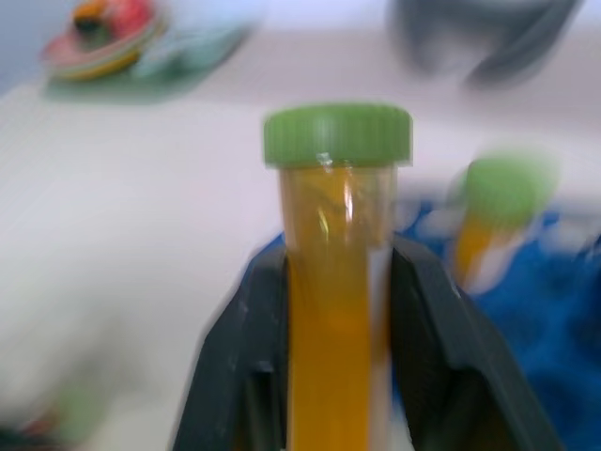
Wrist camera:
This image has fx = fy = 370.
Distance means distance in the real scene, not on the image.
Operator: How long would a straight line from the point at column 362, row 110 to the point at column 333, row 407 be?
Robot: 6.7 centimetres.
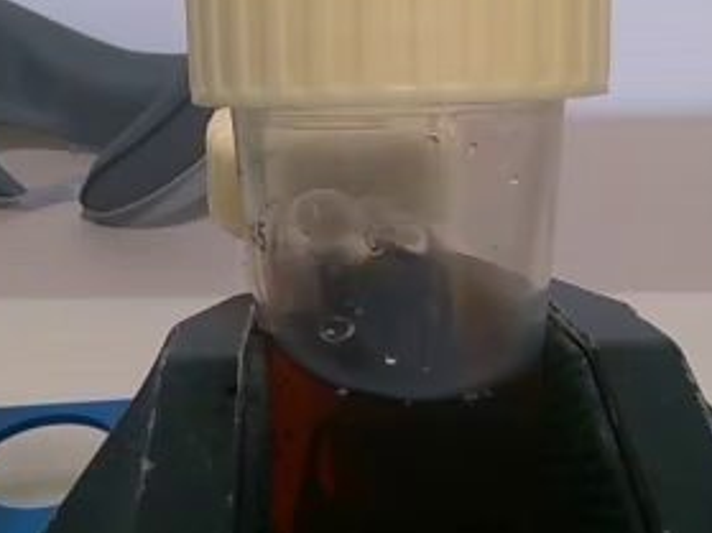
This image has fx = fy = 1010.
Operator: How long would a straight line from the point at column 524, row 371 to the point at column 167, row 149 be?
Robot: 33.3 centimetres.
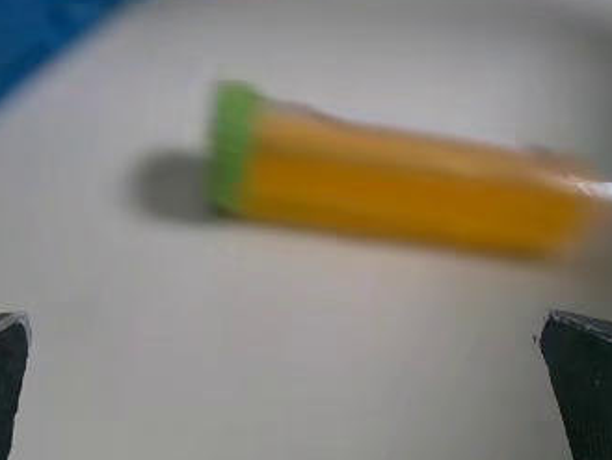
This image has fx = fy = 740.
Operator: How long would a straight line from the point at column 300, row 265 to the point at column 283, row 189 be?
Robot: 2.1 centimetres.
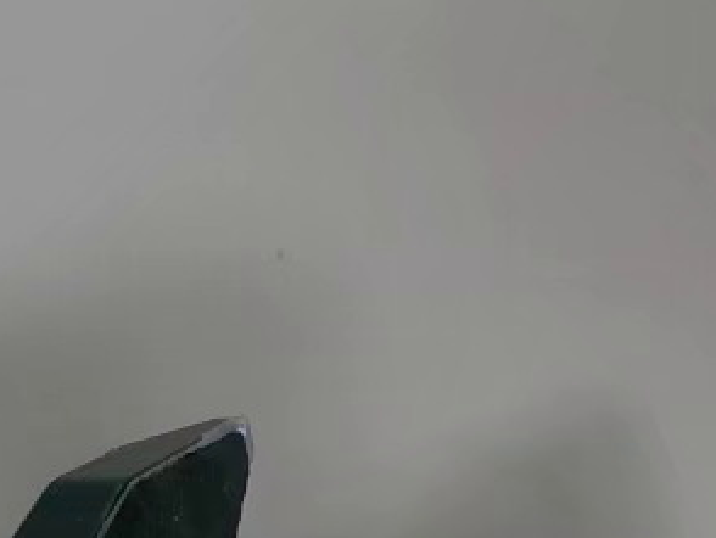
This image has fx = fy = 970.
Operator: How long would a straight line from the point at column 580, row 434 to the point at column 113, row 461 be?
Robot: 9.2 centimetres.
